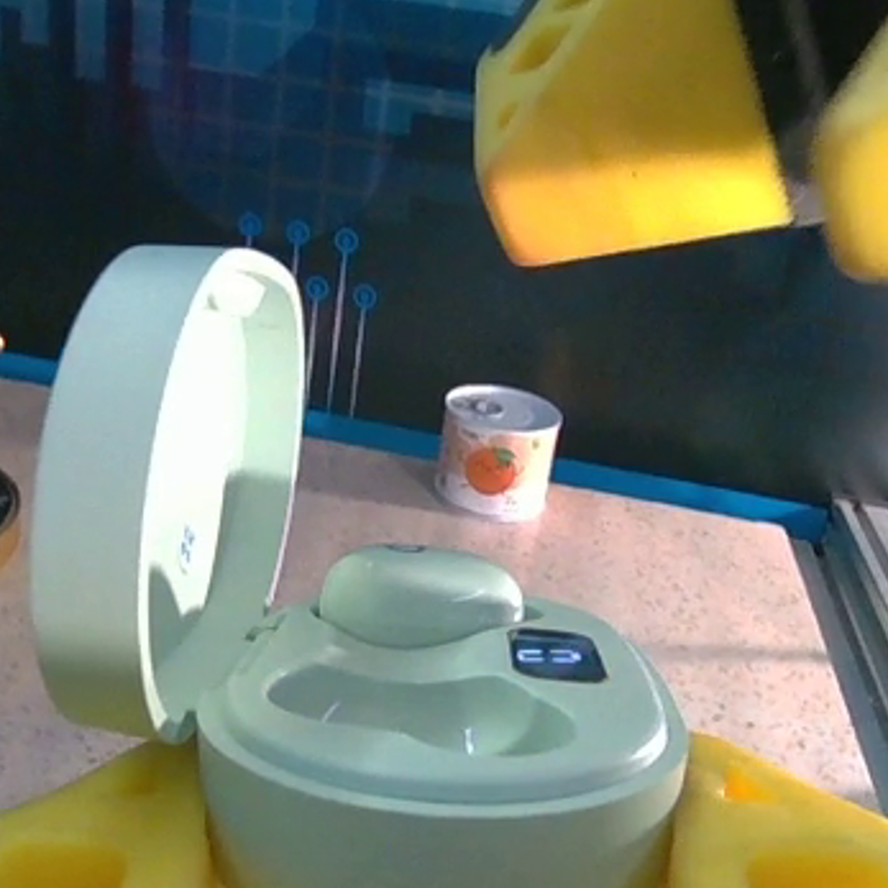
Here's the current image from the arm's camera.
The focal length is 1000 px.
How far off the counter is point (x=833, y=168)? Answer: 284 mm.
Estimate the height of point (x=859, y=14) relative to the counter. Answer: 300 mm.
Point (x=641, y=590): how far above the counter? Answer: 0 mm.
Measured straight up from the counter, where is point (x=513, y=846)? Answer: 244 mm.
